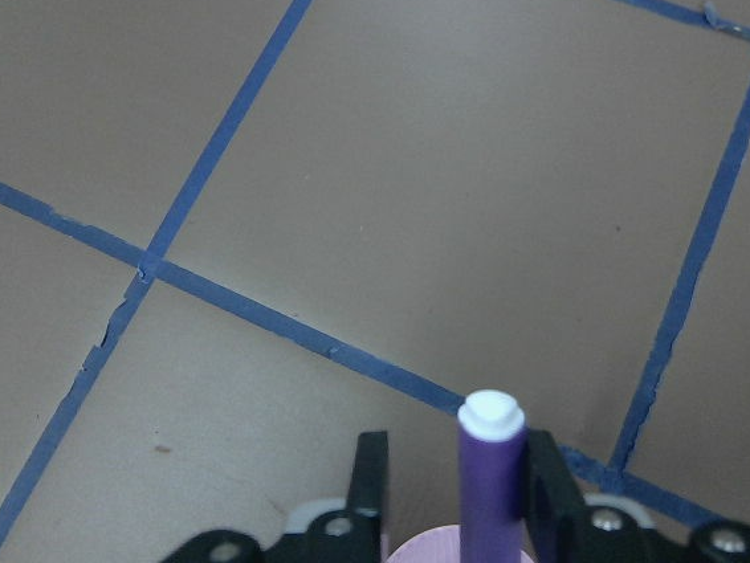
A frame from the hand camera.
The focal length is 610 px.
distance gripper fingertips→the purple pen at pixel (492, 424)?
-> 0.7 inches
